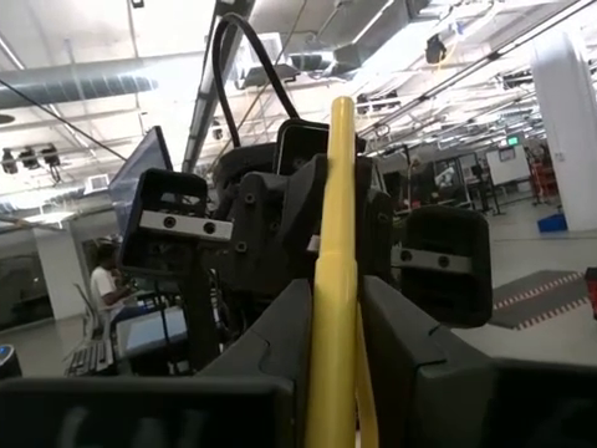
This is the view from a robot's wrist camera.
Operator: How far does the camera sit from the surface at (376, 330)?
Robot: 0.3 feet
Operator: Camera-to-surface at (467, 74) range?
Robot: 16.3 feet
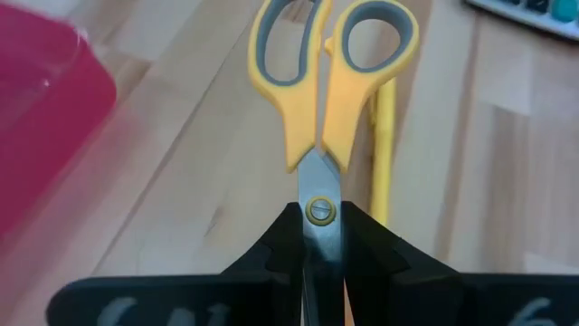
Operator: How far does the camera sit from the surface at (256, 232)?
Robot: 0.5 feet
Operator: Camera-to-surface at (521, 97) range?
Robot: 0.7 feet
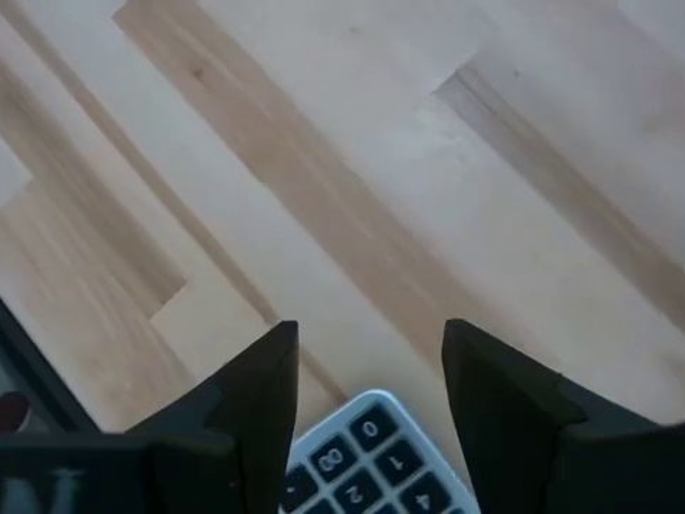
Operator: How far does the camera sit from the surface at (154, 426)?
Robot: 0.2 feet
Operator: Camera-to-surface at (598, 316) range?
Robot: 0.7 feet
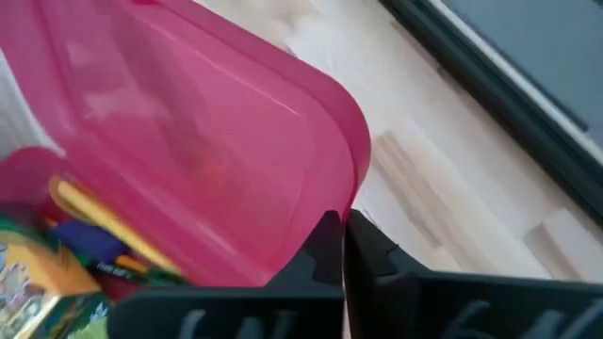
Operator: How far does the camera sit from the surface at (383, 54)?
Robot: 0.8 feet
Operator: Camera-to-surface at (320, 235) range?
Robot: 0.3 feet
